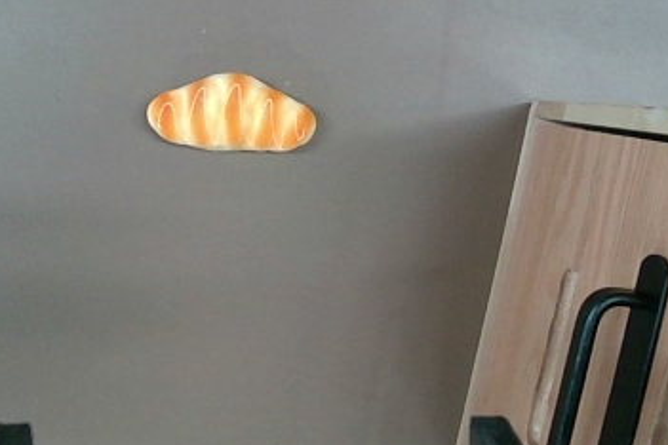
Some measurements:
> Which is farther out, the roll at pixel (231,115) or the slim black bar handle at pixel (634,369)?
The roll.
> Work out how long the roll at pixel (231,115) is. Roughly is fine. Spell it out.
Five inches.
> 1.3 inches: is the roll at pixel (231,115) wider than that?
Yes.
